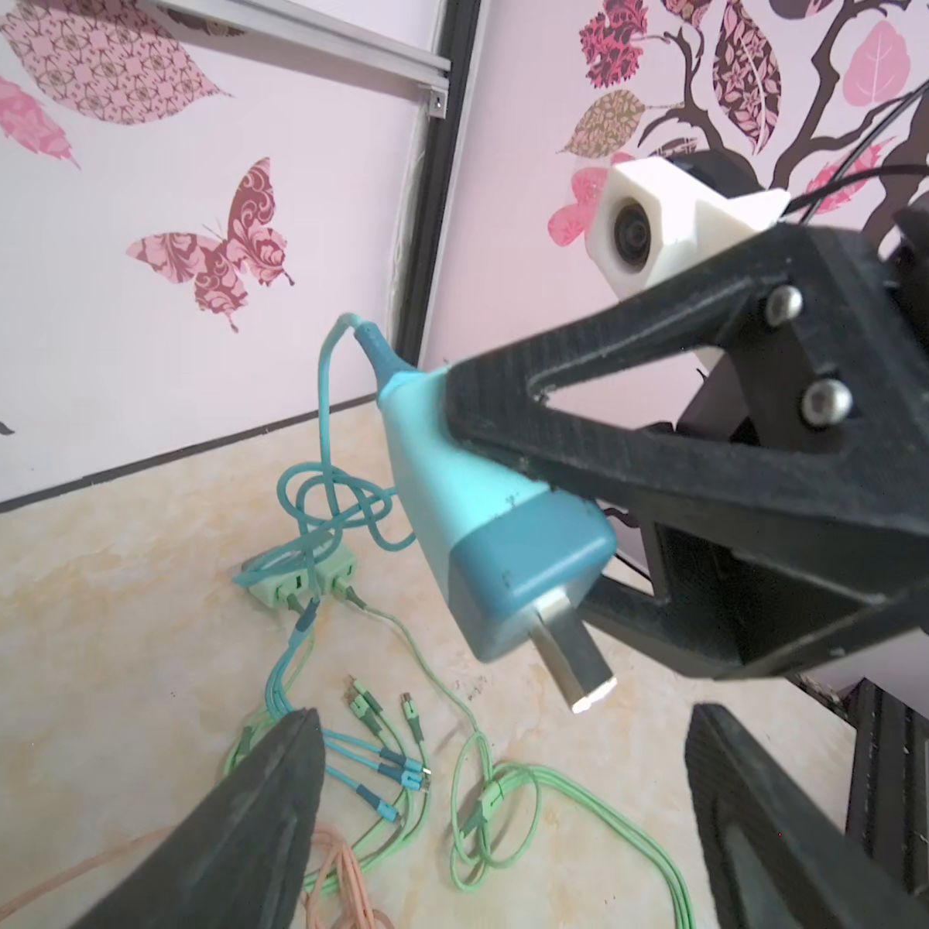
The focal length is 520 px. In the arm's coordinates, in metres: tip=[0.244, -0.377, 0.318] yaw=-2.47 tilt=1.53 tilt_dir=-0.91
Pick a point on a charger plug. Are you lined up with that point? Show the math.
Charger plug: pixel (489, 523)
Going straight down, the gripper lands at: (496, 742)
Offset right in the picture: about -0.010 m
Offset up in the picture: about 0.011 m
Picture right, in the arm's axes = (cos(yaw), sin(yaw)) = (cos(-2.47), sin(-2.47)) = (-0.783, -0.622)
Picture up, in the arm's axes = (-sin(yaw), cos(yaw)) = (0.622, -0.783)
Move = offset right * picture right + offset up * picture up = -0.010 * (-0.783, -0.622) + 0.011 * (0.622, -0.783) = (0.015, -0.002) m
Goal = tip + move = (0.244, -0.377) + (0.015, -0.002) = (0.259, -0.379) m
Length of the move = sqrt(0.015^2 + (-0.002)^2) = 0.015 m
Lined up (within 0.02 m)? 0.015 < 0.02, so yes
